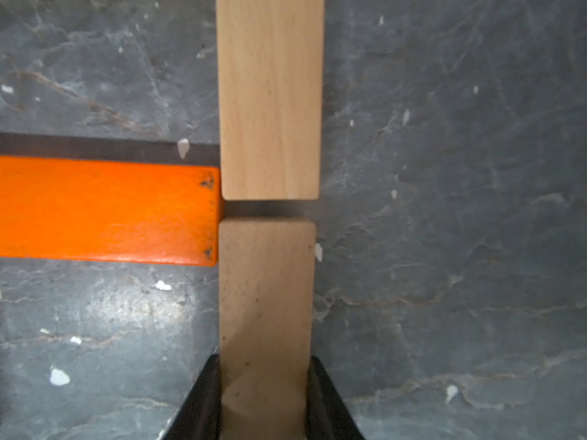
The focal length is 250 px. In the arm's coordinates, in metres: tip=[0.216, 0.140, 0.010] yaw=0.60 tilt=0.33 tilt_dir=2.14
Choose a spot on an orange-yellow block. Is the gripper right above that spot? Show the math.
Orange-yellow block: at (1, 206)
Where the gripper would land: (267, 367)
Offset right in the picture ≈ -0.080 m
Offset up in the picture ≈ 0.057 m
Picture right, in the arm's axes = (cos(yaw), sin(yaw)) = (cos(0.60), sin(0.60)) = (0.825, 0.565)
Picture up, in the arm's axes = (-sin(yaw), cos(yaw)) = (-0.565, 0.825)
Move = offset right · picture right + offset up · picture up = -0.080 · (0.825, 0.565) + 0.057 · (-0.565, 0.825) = (-0.098, 0.002) m
New position = tip + move = (0.216, 0.140) + (-0.098, 0.002) = (0.118, 0.142) m
Distance to move = √((-0.098)² + 0.002²) = 0.098 m
Lined up (within 0.02 m)? 0.098 ≥ 0.02, so no
